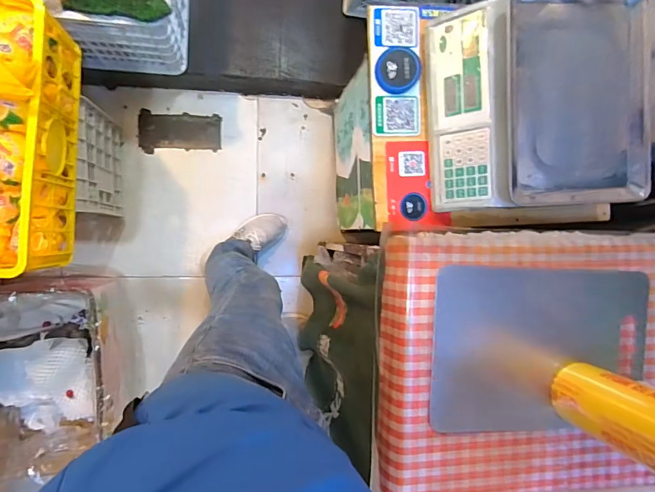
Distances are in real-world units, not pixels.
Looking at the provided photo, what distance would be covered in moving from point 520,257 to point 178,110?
3.816 feet

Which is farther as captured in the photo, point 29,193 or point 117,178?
point 117,178

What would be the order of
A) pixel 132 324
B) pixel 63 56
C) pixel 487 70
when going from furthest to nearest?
1. pixel 132 324
2. pixel 63 56
3. pixel 487 70

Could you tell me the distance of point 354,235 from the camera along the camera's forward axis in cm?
147.5

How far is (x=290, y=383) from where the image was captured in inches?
23.28

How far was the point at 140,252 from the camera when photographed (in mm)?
1373

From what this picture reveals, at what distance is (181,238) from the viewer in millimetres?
1386

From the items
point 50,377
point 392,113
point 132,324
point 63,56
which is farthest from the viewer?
point 132,324

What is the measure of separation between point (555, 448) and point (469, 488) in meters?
0.148

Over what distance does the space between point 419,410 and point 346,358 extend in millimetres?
299

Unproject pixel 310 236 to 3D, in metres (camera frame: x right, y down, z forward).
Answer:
(-0.064, -0.035, 1.479)

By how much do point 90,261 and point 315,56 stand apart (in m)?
0.997

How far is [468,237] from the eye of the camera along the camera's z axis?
61.3cm

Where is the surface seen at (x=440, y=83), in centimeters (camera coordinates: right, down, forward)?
(19.7, -28.5, 73.4)

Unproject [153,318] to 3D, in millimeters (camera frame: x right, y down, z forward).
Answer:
(-593, 247, 1382)

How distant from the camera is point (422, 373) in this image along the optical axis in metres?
0.599

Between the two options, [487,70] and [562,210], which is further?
[562,210]

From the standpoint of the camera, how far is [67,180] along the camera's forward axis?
0.938m

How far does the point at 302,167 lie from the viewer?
1433mm

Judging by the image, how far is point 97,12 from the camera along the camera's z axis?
3.057 ft

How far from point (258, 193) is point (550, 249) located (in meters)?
0.981

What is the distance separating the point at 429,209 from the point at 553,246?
8.53 inches

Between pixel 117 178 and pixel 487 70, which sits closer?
pixel 487 70
